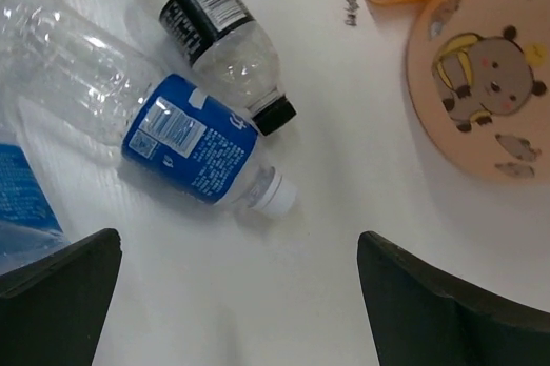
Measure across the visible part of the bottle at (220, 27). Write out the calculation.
Real span ≈ 5.3 cm
Edges: (182, 53), (248, 10)
Span in pixels = √((248 - 182)² + (53 - 10)²) = 79 px
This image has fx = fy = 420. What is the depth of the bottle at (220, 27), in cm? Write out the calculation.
Distance = focal length · real span / span in pixels = 420 · 5.3 / 79 = 28.2 cm
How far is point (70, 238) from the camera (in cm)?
27.0
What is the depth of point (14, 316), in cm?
8.5
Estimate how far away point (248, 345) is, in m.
0.297
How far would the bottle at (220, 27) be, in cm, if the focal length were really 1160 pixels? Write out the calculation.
Distance = focal length · real span / span in pixels = 1160 · 5.3 / 79 = 77.8 cm
